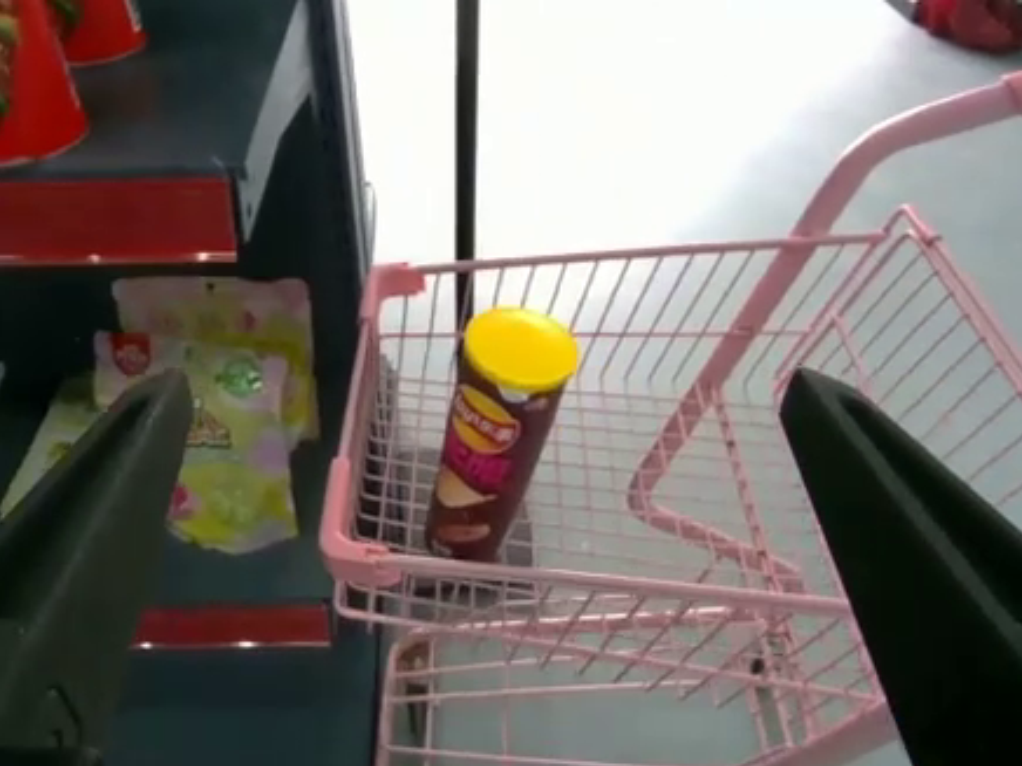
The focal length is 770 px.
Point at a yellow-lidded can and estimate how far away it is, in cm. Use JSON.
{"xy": [516, 364], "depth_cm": 45.5}
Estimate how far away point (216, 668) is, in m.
1.050
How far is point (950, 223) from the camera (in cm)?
205.9
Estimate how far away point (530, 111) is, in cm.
250.2
